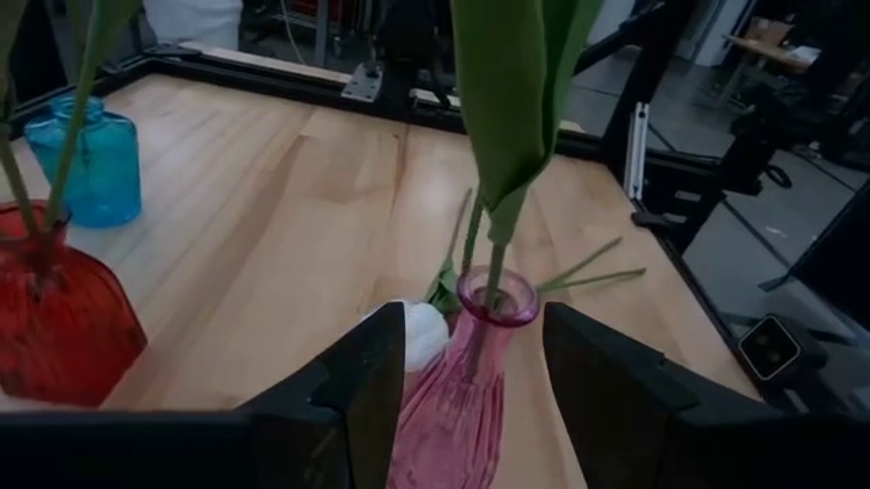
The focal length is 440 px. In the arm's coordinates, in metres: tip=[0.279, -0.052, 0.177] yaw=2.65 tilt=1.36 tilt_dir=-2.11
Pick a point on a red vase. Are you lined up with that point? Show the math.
Red vase: at (56, 319)
Spot straight below the gripper: below the image
Gap right in the image: about -0.187 m
Gap up in the image: about 0.091 m
Image right, in the arm's axes = (cos(yaw), sin(yaw)) = (cos(2.65), sin(2.65)) = (-0.882, 0.472)
Image up, in the arm's axes = (-sin(yaw), cos(yaw)) = (-0.472, -0.882)
Move = gap right * image right + gap up * image up = -0.187 * (-0.882, 0.472) + 0.091 * (-0.472, -0.882) = (0.122, -0.169) m
Goal = tip + move = (0.279, -0.052) + (0.122, -0.169) = (0.401, -0.221) m
Distance to move = sqrt(0.122^2 + (-0.169)^2) = 0.208 m
Lined up (within 0.02 m)? 0.208 >= 0.02, so no
